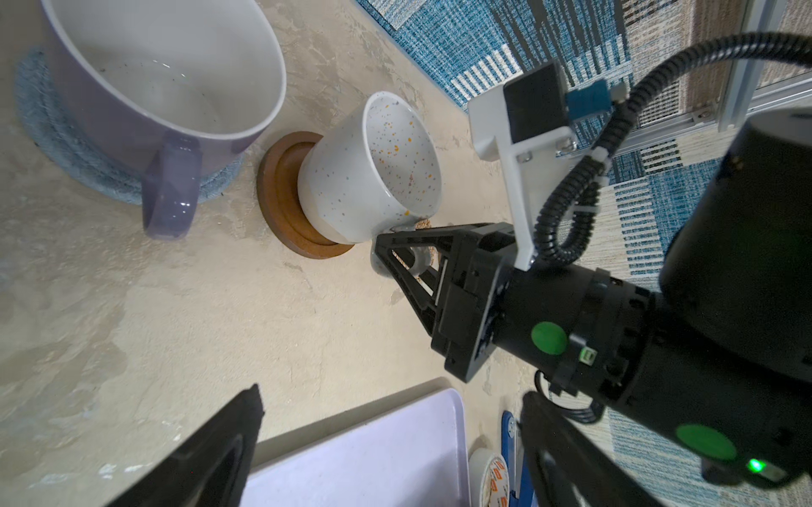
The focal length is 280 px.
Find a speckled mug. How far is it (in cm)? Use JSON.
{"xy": [370, 183], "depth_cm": 17.9}
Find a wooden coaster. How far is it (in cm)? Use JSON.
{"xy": [277, 175], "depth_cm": 23.0}
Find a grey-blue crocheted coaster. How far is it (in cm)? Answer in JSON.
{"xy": [60, 140], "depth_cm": 14.9}
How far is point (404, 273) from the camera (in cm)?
19.5
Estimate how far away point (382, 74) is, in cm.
37.2
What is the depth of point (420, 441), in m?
0.316
